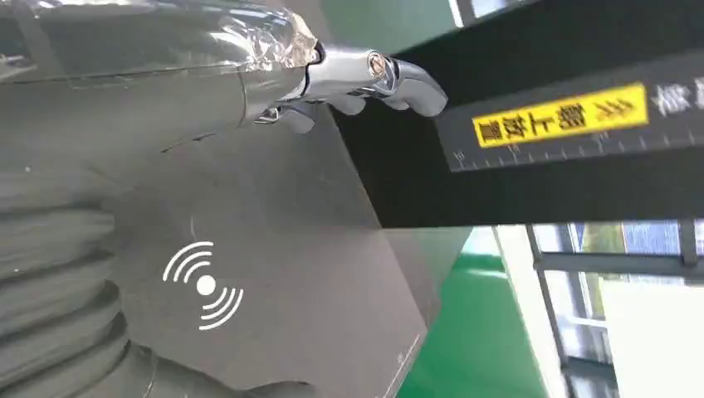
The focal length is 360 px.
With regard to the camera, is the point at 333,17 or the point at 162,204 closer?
the point at 162,204

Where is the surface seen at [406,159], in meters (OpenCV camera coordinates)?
(0.035, -0.030, 0.261)

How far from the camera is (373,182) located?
0.293 metres

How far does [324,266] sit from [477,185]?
0.408ft

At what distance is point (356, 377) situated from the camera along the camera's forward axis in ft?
0.935

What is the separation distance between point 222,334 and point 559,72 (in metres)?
0.228

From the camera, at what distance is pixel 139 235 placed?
0.171 meters

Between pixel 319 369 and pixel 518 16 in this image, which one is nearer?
pixel 518 16

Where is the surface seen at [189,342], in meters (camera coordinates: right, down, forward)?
(-0.090, 0.075, 0.188)

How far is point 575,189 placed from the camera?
19.8 centimetres

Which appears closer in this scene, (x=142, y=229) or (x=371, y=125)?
(x=142, y=229)

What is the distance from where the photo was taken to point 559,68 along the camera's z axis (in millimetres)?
174

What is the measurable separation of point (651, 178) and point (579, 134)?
0.039 metres

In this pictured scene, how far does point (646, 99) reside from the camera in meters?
0.159

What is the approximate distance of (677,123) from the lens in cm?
15.7

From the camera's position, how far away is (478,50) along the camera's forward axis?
194 millimetres

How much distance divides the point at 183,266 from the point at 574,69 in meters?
0.221

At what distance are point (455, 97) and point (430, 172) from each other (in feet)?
0.192

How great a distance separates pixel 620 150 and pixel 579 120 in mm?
24

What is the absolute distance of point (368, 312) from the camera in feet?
0.990

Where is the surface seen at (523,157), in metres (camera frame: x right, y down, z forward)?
(0.097, -0.026, 0.207)
